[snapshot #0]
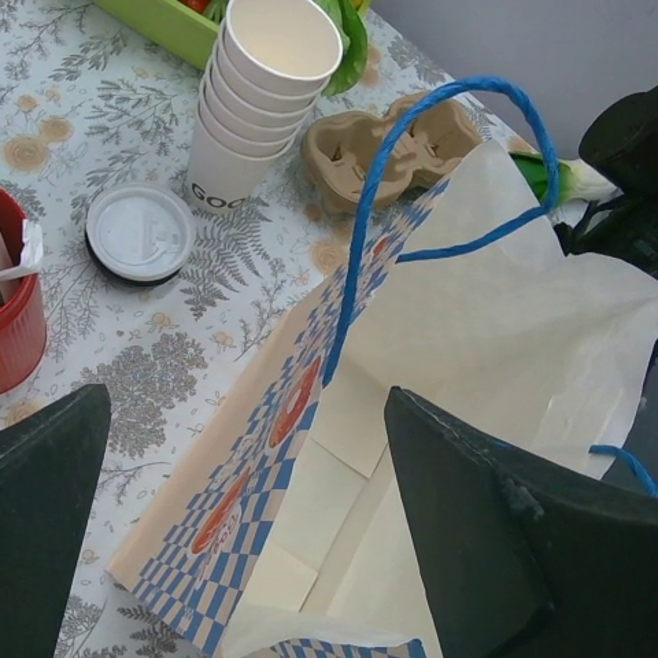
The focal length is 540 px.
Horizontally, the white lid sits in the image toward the left.
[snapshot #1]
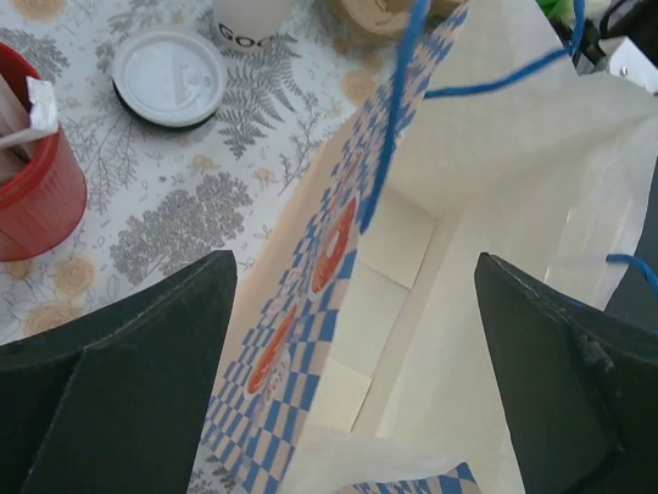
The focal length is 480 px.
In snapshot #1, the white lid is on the left.
